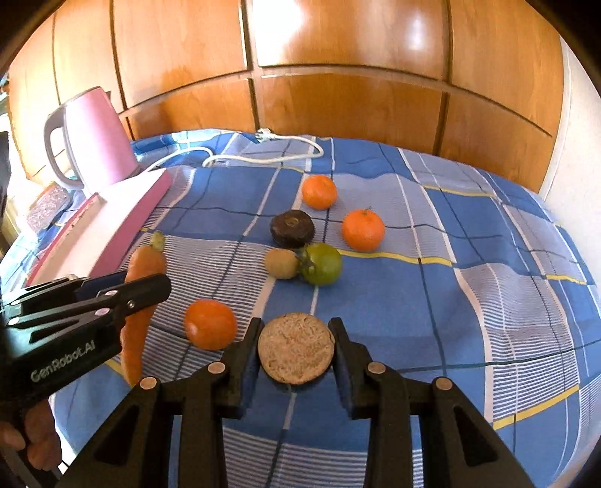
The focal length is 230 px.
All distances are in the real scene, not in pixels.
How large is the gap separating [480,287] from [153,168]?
21.74 inches

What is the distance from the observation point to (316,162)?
321 mm

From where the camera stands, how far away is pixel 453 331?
0.428 feet

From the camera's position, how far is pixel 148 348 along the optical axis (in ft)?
0.447

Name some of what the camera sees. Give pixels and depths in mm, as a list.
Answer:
- tall wooden wardrobe [338,75]: 318 mm
- blue checked blanket [450,300]: 152 mm
- brown disc [295,349]: 92 mm

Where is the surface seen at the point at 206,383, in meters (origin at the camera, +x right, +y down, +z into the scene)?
(-0.030, 0.041, 0.066)

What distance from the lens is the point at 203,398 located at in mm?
59

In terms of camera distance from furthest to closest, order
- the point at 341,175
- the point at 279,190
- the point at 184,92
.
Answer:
the point at 184,92 → the point at 341,175 → the point at 279,190

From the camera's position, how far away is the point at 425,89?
29.4 cm

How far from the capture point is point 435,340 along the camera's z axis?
130mm

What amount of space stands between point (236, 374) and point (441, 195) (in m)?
0.320

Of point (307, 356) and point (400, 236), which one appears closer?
point (307, 356)

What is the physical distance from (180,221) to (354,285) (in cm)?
20.5

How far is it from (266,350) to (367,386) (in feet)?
0.144

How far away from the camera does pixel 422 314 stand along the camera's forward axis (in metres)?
0.150

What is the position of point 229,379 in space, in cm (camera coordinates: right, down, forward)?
(-2.4, 4.2, 7.2)

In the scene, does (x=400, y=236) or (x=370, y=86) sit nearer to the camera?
(x=400, y=236)

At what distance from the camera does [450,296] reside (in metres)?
0.156
